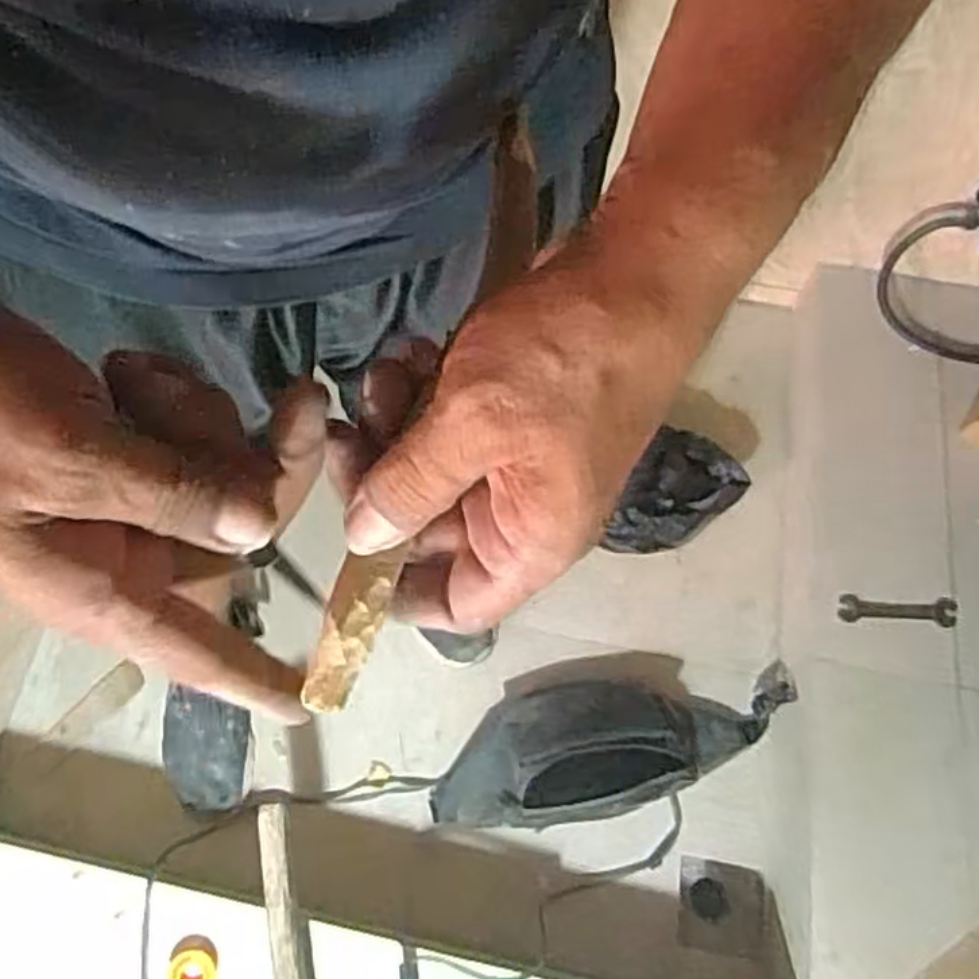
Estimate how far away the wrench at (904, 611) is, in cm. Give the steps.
Edges: (835, 608), (958, 614)
Physical size parallel to the image plane: about 15.0 cm
Size in pixels = sqrt((958 - 835)^2 + (614 - 608)^2) = 123 px
Focal length: about 880 px
Depth = focal length * physical size / size in pixels = 880 * 15.0 / 123 = 107.3 cm
